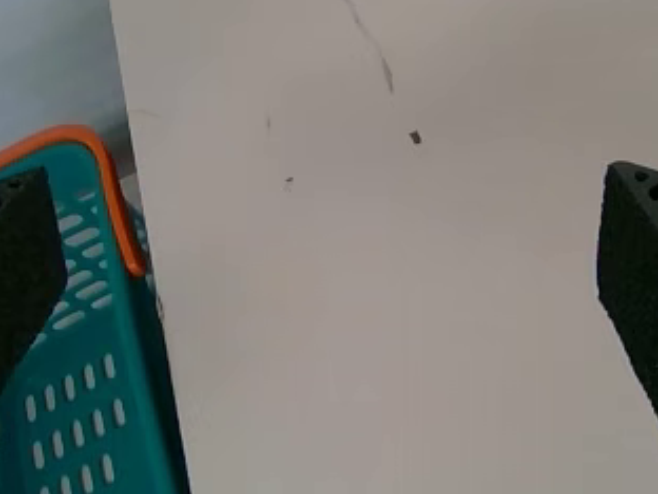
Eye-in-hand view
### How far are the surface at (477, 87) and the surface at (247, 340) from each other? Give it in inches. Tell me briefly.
Just about 5.6 in.

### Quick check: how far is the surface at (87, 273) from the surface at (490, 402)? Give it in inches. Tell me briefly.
Best guess: 14.4 in.

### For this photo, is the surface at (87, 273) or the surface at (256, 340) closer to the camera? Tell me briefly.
The surface at (256, 340), it seems.

